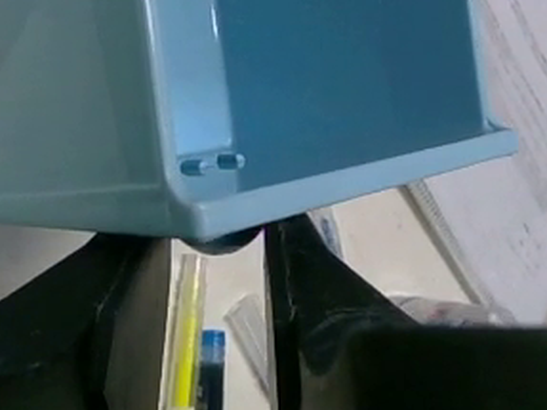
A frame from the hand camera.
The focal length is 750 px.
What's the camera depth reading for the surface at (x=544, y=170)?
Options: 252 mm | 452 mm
452 mm
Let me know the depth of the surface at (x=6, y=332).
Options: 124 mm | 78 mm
78 mm
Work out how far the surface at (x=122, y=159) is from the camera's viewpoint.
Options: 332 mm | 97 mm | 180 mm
97 mm
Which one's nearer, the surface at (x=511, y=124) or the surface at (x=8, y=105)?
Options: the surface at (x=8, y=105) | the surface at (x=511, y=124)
the surface at (x=8, y=105)
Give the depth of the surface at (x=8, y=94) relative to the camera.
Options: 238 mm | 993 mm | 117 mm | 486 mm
117 mm
